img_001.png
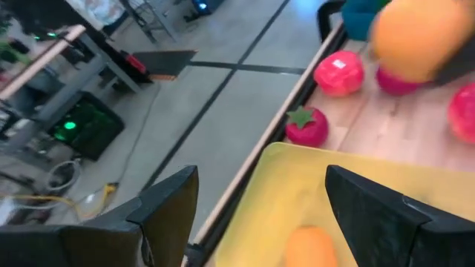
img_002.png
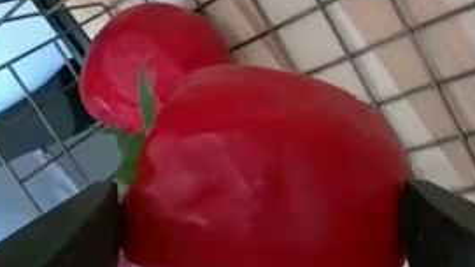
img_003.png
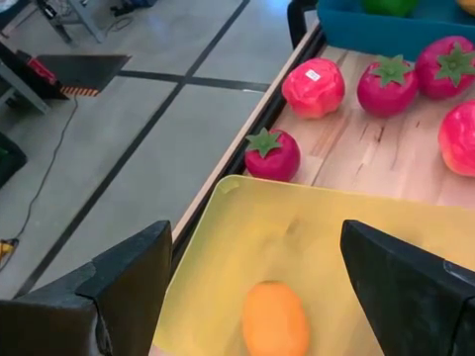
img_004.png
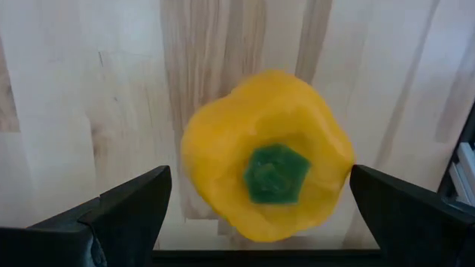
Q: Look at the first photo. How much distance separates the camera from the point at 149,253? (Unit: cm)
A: 6.2 centimetres.
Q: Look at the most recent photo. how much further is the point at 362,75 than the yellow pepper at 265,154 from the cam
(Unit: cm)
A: 6.3 centimetres.
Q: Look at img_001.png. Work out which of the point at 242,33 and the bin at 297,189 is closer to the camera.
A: The bin at 297,189.
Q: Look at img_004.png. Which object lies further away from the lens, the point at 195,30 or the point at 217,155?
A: The point at 195,30.
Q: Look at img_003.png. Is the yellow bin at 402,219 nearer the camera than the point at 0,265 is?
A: Yes.
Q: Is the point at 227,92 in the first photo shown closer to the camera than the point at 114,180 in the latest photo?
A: No.
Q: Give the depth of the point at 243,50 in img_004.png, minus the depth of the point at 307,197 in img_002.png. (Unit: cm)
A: 5.9 centimetres.
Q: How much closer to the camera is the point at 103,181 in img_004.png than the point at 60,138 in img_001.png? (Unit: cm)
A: 192.4 centimetres.
